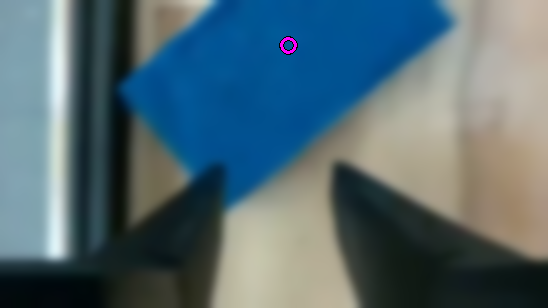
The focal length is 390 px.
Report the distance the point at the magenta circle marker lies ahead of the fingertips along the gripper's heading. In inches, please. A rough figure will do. 1 inch
